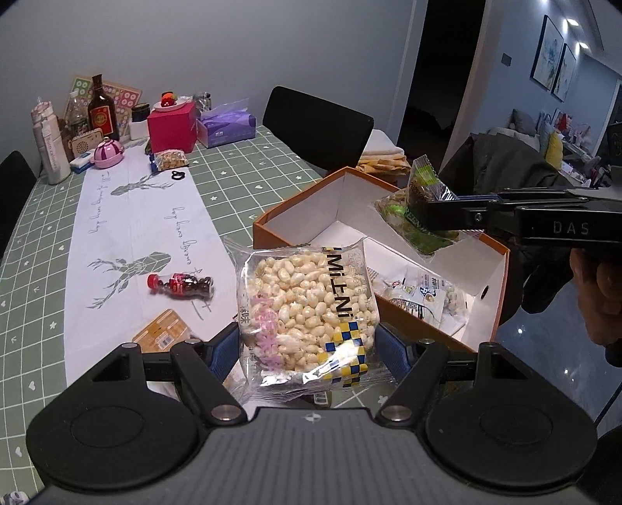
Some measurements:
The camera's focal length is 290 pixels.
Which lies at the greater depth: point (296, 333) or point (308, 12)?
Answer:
point (308, 12)
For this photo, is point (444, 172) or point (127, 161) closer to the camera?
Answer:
point (127, 161)
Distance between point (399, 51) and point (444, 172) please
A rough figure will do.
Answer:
30 inches
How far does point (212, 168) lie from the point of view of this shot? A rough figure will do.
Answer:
26 inches
